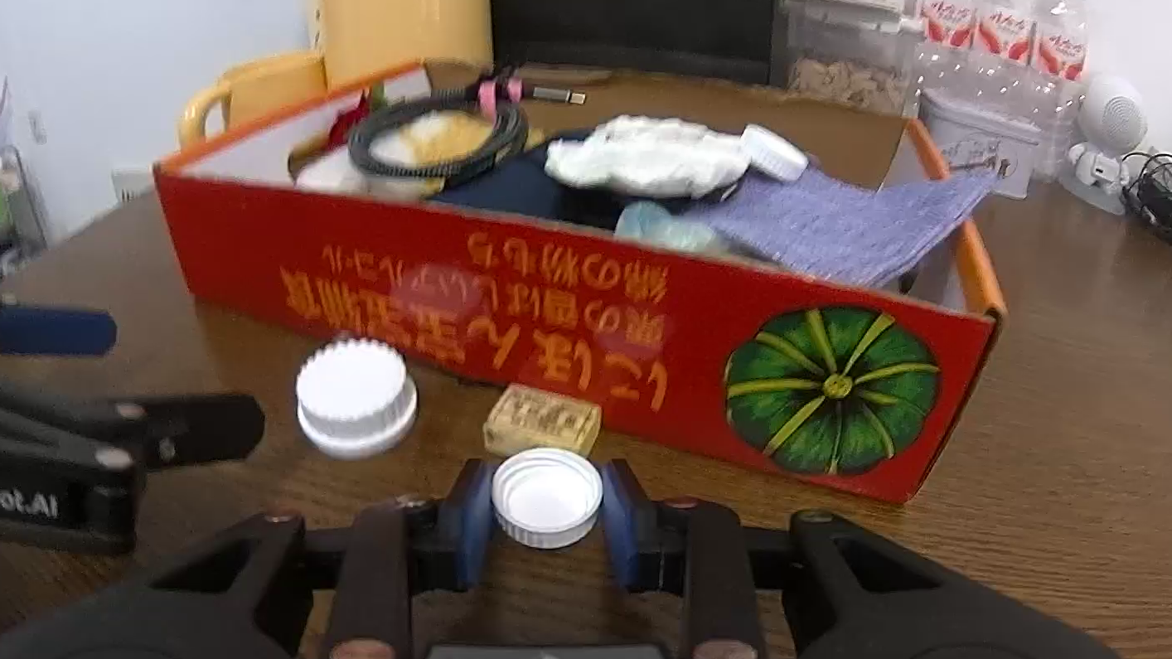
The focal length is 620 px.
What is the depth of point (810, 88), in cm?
44.1
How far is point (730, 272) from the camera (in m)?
0.147
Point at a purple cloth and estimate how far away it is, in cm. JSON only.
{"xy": [824, 227], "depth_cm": 19.3}
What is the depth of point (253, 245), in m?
0.226
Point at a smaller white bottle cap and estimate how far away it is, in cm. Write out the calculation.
Pixel: (354, 391)
Endpoints: (297, 403), (416, 395)
Apparent size = √((416 - 297)² + (403 - 395)²) = 119 px
True size ≈ 3.9 cm
Depth = focal length · true size / apparent size = 620 · 3.9 / 119 = 20.3 cm
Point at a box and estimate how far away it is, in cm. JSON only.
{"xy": [639, 331], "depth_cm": 17.0}
